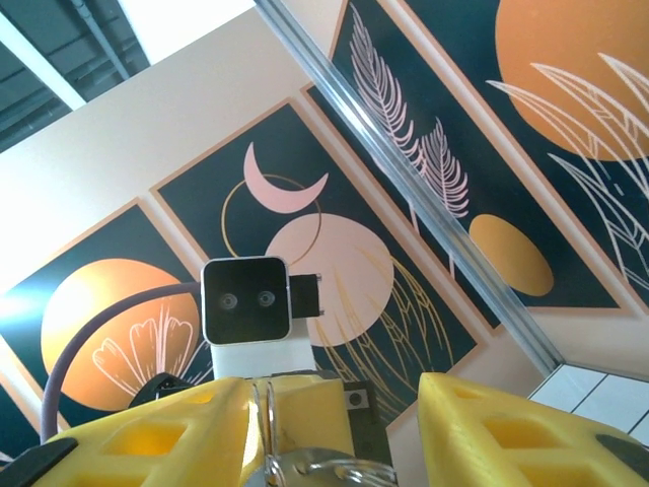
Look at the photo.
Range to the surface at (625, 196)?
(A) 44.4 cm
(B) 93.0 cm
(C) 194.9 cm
A
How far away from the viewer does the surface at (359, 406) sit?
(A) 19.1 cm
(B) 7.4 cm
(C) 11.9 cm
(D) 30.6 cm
A
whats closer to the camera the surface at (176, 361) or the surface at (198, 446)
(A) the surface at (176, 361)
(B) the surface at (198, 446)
B
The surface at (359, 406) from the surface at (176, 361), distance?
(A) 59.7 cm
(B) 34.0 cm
A
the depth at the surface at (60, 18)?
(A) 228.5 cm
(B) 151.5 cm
A
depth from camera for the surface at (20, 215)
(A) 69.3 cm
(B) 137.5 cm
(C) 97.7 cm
A
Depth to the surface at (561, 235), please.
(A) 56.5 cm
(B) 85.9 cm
A
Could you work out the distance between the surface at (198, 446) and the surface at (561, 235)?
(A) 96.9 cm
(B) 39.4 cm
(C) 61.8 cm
C
